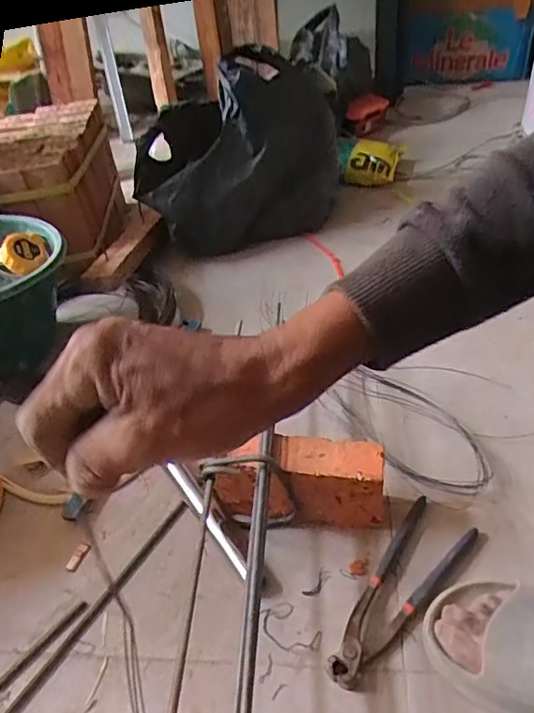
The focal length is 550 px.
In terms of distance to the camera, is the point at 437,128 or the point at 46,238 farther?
the point at 437,128

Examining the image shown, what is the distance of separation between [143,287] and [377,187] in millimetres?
548

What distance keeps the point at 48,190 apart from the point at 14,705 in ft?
2.457

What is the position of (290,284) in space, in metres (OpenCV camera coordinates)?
(0.040, -0.121, 0.925)

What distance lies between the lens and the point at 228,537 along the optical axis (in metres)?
0.620

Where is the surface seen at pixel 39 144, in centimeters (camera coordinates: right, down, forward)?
(-41.5, -38.6, 100.1)

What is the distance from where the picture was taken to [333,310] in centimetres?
24.8

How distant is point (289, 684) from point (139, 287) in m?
0.703

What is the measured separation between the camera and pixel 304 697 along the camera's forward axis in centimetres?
51.4

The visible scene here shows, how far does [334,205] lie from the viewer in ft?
3.832

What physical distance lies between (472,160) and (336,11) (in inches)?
22.13

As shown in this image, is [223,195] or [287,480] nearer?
[287,480]

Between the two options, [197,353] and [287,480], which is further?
[287,480]

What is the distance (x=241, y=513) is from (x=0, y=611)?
28.4 centimetres

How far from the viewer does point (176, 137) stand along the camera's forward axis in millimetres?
1019

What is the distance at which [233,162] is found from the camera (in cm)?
105.6

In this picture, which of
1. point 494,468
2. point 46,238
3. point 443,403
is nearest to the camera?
point 494,468

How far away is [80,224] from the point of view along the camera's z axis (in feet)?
3.251

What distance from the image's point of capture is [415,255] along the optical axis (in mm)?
254

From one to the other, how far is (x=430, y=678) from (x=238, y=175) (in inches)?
34.83

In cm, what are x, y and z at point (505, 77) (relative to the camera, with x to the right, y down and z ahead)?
(65.6, -76.6, 150.7)

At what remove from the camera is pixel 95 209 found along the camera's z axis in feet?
3.482

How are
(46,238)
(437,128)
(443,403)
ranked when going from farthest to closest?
(437,128) → (46,238) → (443,403)
